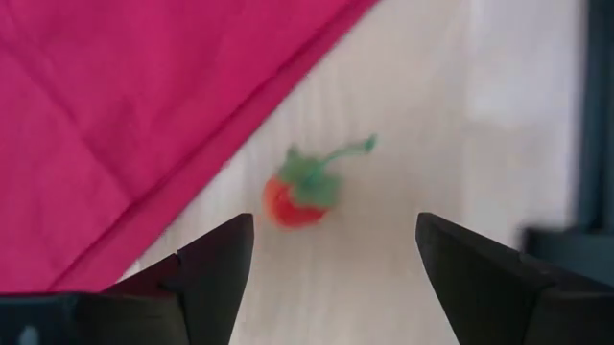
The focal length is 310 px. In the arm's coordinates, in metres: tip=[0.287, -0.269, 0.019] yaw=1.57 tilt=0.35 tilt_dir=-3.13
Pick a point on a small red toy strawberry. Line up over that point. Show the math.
Small red toy strawberry: pixel (301, 190)
Where the gripper would land: (333, 220)
Offset right in the image ≈ -0.014 m
Offset up in the image ≈ 0.013 m
Image right, in the arm's axes = (cos(yaw), sin(yaw)) = (cos(1.57), sin(1.57)) = (0.001, 1.000)
Image up, in the arm's axes = (-sin(yaw), cos(yaw)) = (-1.000, 0.001)
Move = offset right × image right + offset up × image up = -0.014 × (0.001, 1.000) + 0.013 × (-1.000, 0.001) = (-0.013, -0.014) m
Goal = tip + move = (0.287, -0.269) + (-0.013, -0.014) = (0.274, -0.283) m
Length of the move = √((-0.013)² + (-0.014)²) = 0.019 m
Lined up already (within 0.02 m)? 0.019 < 0.02, so yes
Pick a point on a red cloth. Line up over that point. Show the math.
Red cloth: pixel (144, 81)
Where the gripper would land: (333, 220)
Offset right in the image ≈ -0.081 m
Offset up in the image ≈ 0.060 m
Image right, in the arm's axes = (cos(yaw), sin(yaw)) = (cos(1.57), sin(1.57)) = (0.001, 1.000)
Image up, in the arm's axes = (-sin(yaw), cos(yaw)) = (-1.000, 0.001)
Move = offset right × image right + offset up × image up = -0.081 × (0.001, 1.000) + 0.060 × (-1.000, 0.001) = (-0.060, -0.081) m
Goal = tip + move = (0.287, -0.269) + (-0.060, -0.081) = (0.227, -0.350) m
Length of the move = √((-0.060)² + (-0.081)²) = 0.101 m
Lined up already (within 0.02 m)? 0.101 ≥ 0.02, so no
